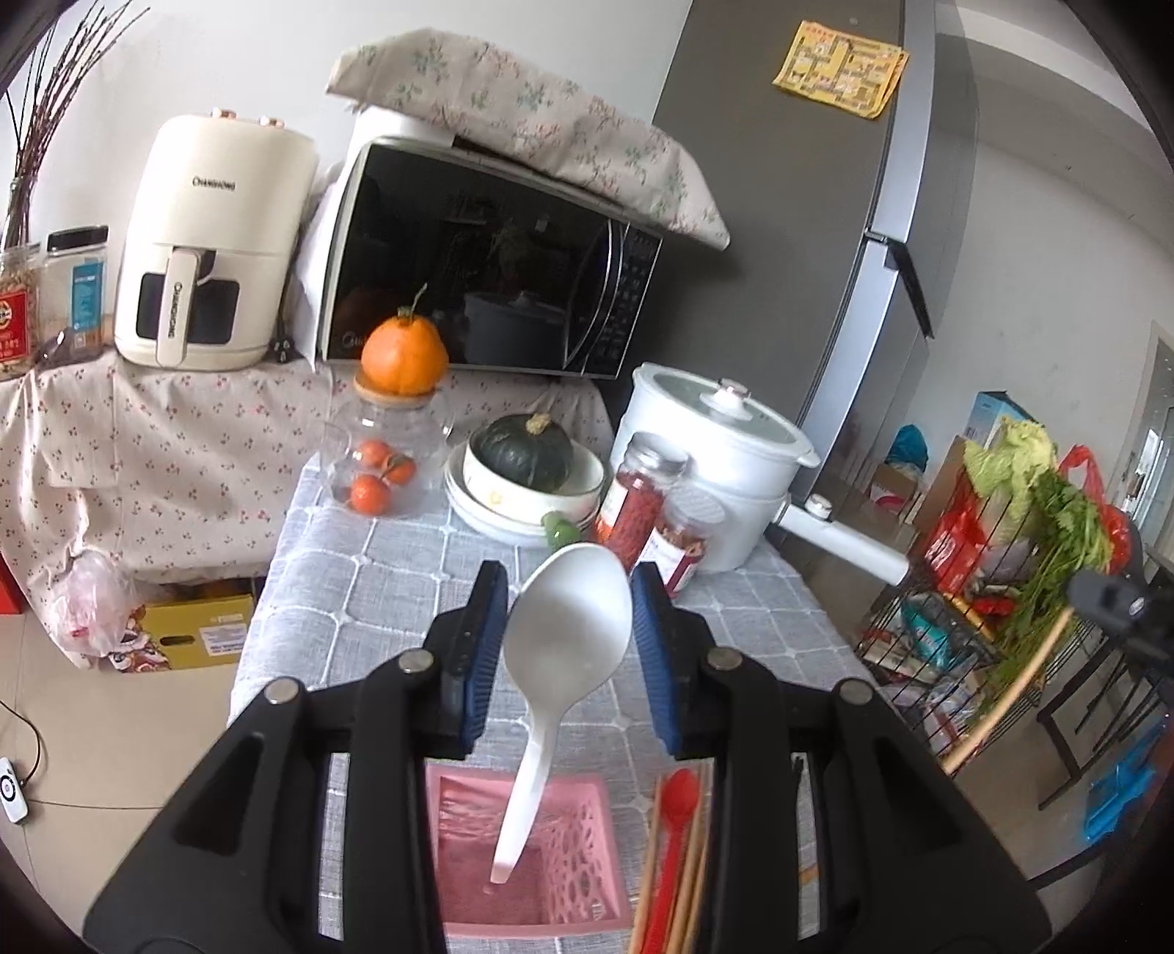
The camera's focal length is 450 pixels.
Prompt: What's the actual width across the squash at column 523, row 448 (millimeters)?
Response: 101

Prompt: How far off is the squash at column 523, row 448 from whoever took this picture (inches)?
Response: 17.4

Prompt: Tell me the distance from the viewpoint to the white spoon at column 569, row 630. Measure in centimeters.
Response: 11.7

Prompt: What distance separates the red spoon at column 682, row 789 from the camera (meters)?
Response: 0.243

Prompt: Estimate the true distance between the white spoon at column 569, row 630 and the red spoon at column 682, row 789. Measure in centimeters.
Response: 23.3

